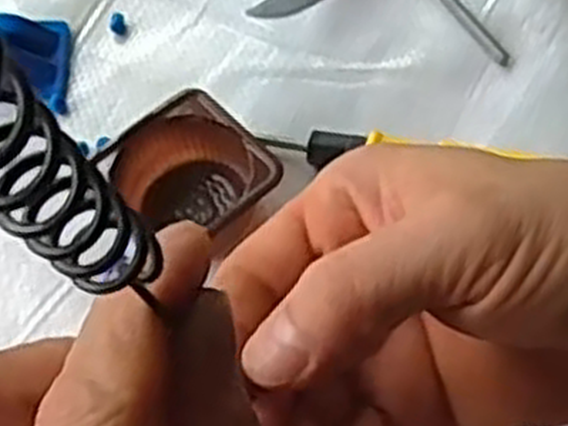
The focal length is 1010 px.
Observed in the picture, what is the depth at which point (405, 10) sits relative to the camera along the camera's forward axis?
40.3cm

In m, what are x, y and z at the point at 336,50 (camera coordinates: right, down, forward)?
(0.021, -0.064, 0.397)

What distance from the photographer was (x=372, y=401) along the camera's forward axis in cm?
26.3

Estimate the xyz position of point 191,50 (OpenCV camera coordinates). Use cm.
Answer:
(-3.6, -6.3, 40.0)

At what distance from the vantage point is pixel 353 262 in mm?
219

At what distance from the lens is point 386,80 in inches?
15.28

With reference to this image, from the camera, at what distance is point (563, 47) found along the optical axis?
0.388m

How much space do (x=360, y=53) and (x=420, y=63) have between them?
0.024 metres

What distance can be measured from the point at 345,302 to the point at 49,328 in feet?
0.527

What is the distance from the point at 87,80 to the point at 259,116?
69 mm

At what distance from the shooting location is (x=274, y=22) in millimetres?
405

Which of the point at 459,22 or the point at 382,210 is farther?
the point at 459,22

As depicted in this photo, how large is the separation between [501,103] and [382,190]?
148mm

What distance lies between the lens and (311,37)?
1.317 feet

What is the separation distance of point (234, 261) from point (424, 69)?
0.542 feet

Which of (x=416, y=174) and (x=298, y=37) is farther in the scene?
(x=298, y=37)

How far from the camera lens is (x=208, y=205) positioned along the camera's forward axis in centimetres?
36.2

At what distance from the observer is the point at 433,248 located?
21.5 centimetres

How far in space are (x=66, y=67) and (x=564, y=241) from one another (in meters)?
0.242

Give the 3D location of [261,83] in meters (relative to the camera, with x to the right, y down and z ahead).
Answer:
(-0.008, -0.050, 0.389)
